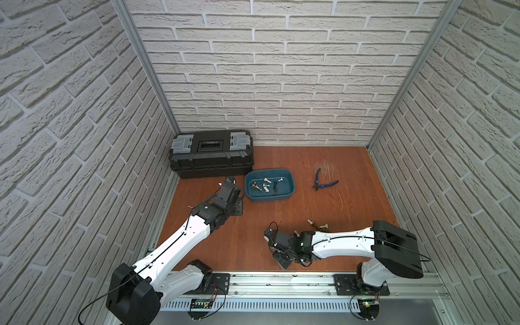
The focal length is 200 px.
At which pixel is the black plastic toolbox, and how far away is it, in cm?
(204, 154), 94.1 cm
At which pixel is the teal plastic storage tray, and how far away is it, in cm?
(262, 185), 102.4 cm
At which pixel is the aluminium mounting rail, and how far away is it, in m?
(242, 285), 0.768 m
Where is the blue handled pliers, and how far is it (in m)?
(317, 186), 1.032 m
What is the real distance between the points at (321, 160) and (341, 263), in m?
0.55
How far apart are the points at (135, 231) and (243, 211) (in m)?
0.49
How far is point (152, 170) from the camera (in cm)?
94.8
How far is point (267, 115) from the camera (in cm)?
110.5
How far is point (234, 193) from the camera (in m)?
0.63
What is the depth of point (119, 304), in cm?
41.1
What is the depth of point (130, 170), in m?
0.79
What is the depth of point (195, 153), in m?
0.95
